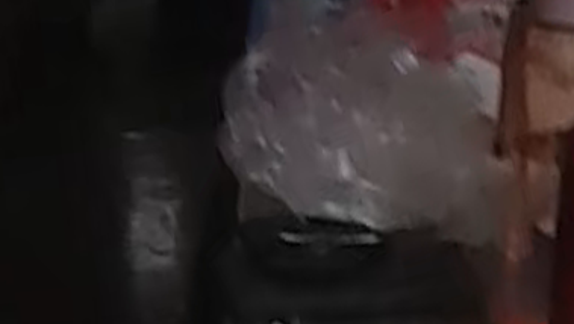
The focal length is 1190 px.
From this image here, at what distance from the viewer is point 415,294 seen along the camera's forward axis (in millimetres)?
748

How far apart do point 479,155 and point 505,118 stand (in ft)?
0.457

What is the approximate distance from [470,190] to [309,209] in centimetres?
11.2

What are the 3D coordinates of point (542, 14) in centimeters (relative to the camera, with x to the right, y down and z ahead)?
(13.3, -7.7, 63.2)

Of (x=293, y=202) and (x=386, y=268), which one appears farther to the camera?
(x=293, y=202)

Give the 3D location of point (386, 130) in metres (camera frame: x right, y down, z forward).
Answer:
(0.068, -0.021, 0.826)

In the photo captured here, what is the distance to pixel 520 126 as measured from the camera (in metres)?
0.694

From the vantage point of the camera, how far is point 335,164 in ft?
2.717

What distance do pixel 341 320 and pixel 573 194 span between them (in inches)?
7.30

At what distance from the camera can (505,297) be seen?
71.2 cm

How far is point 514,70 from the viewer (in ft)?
2.204

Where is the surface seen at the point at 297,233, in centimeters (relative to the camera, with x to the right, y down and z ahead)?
(0.7, 4.8, 80.2)

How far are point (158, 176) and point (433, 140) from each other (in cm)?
164.9

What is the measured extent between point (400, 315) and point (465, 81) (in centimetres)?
20.1

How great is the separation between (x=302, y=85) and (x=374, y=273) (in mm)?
136

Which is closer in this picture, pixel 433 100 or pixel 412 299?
pixel 412 299

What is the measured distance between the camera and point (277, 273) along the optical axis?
752 mm

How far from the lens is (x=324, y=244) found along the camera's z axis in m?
0.800

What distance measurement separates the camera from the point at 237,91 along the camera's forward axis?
0.836 meters

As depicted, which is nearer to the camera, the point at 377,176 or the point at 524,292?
the point at 524,292

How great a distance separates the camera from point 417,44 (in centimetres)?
87.1
